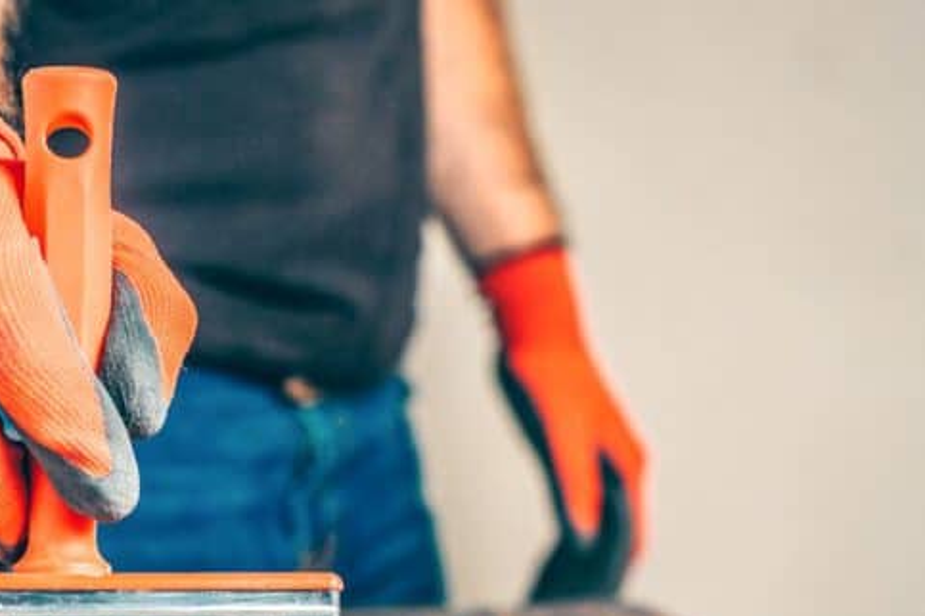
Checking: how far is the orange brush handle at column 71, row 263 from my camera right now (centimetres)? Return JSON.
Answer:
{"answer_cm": 63.7}
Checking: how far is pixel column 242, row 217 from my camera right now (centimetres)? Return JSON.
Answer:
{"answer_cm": 84.7}
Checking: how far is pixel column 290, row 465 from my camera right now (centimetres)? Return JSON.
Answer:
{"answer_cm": 91.1}
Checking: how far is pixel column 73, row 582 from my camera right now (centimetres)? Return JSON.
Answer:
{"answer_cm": 63.0}
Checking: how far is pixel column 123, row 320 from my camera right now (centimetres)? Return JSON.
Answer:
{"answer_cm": 64.6}
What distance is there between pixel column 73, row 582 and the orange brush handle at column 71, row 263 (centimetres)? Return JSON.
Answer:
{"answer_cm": 8.9}
